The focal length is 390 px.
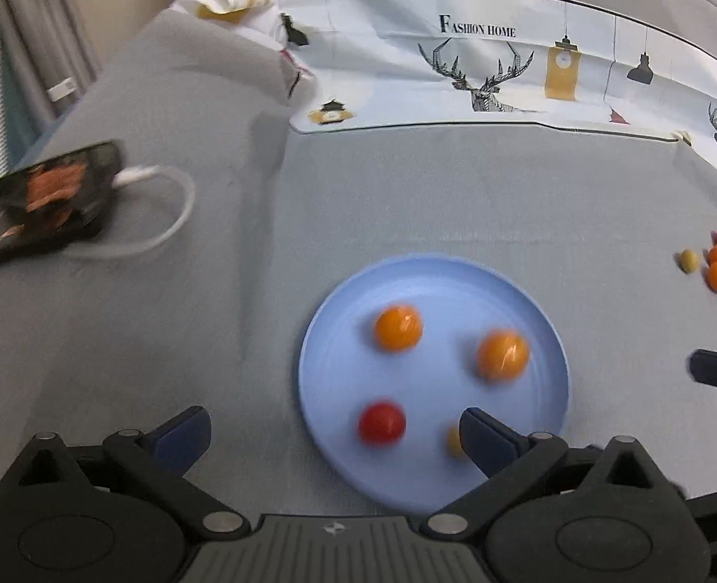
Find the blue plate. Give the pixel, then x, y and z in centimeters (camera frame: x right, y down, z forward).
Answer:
[328, 335], at (-2.2, 3.2, 28.3)

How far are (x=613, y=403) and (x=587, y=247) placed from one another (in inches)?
6.84

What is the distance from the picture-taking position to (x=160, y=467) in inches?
2.84

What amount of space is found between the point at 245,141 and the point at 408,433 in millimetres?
266

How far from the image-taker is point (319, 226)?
0.369 m

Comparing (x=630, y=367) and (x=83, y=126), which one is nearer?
(x=83, y=126)

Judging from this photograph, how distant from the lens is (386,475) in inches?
9.08

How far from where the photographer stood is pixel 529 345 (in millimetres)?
282

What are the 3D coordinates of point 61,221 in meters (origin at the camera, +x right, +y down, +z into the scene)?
(-0.152, -0.039, 0.152)

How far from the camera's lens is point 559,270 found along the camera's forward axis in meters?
0.344

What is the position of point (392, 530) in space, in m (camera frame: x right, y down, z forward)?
(0.006, 0.041, 0.056)

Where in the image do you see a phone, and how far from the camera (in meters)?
(35, 201), 0.157 meters

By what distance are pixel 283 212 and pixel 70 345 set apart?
0.263 meters

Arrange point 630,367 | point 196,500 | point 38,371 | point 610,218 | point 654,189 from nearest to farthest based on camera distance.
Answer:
point 196,500 < point 38,371 < point 630,367 < point 610,218 < point 654,189

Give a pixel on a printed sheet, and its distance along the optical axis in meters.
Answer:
[477,77], 0.532 meters

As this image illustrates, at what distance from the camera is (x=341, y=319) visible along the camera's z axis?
29.2 cm

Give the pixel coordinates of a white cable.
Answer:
[189, 198]

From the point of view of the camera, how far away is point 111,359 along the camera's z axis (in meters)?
0.157

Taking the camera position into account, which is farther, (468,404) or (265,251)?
(265,251)

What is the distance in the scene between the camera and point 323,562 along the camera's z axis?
48 mm

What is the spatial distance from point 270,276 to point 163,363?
14.7 cm
